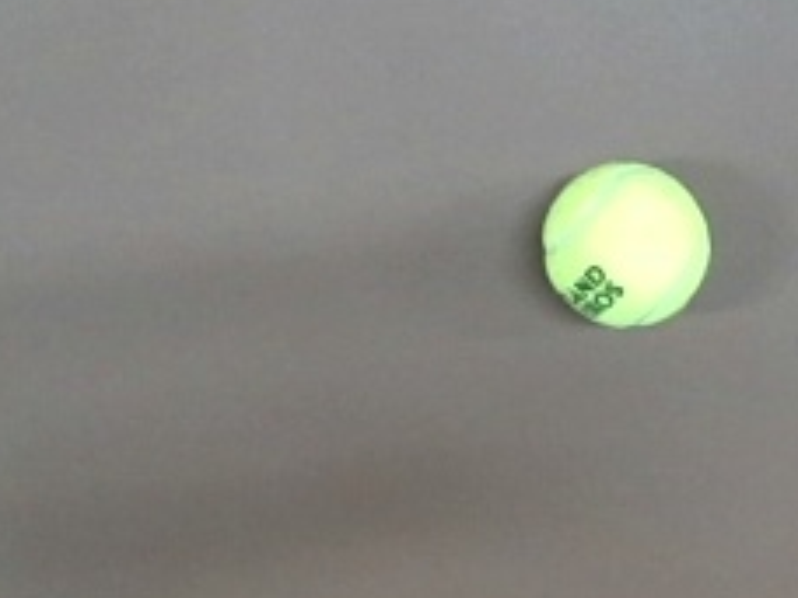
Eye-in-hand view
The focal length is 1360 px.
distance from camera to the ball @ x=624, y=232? About 53.4 cm
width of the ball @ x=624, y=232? About 6.6 cm
